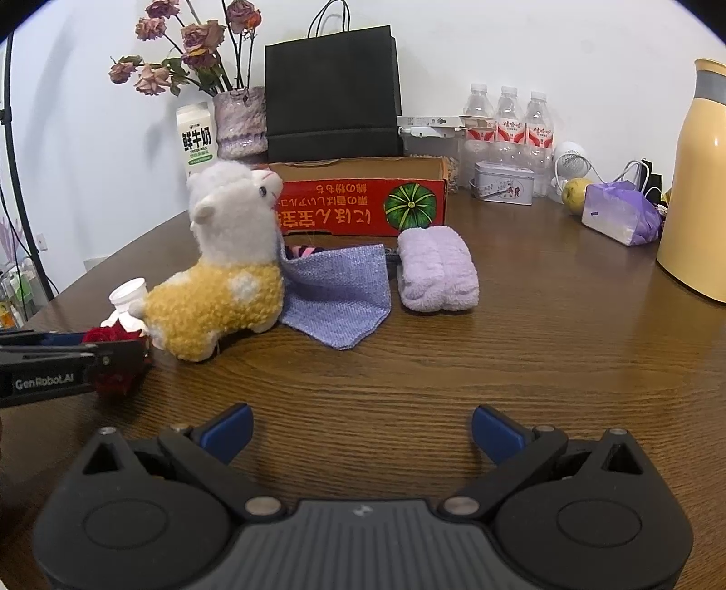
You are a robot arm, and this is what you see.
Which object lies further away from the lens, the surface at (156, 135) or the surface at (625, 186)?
the surface at (156, 135)
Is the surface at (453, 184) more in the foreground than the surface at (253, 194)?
no
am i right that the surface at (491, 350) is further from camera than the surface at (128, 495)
yes
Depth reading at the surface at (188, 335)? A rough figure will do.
19 cm
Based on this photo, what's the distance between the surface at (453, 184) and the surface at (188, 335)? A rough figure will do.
54 cm
